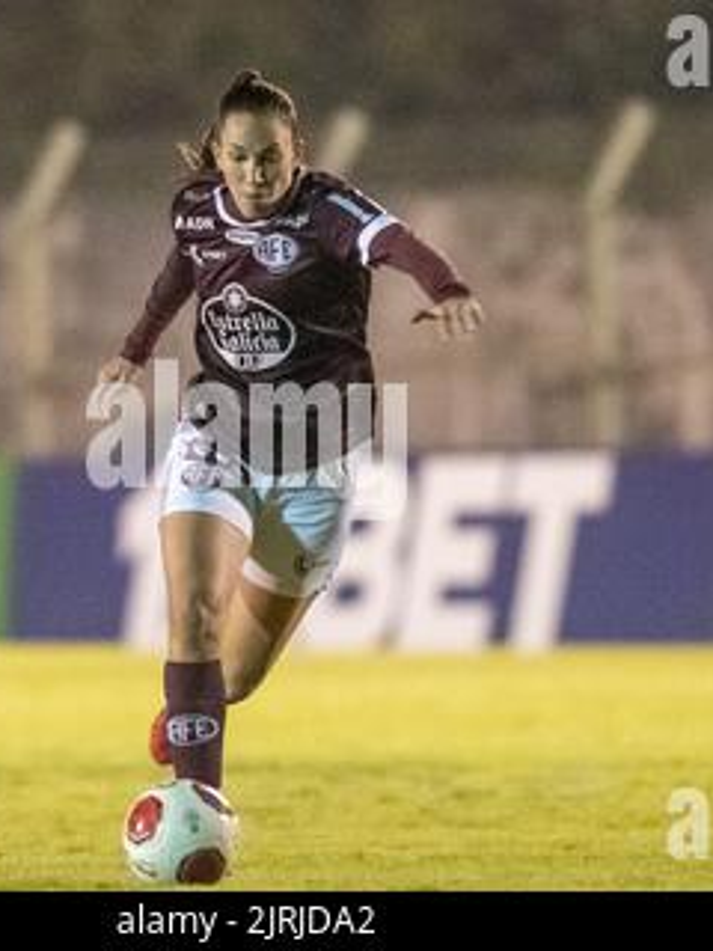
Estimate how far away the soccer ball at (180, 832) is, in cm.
1051.6
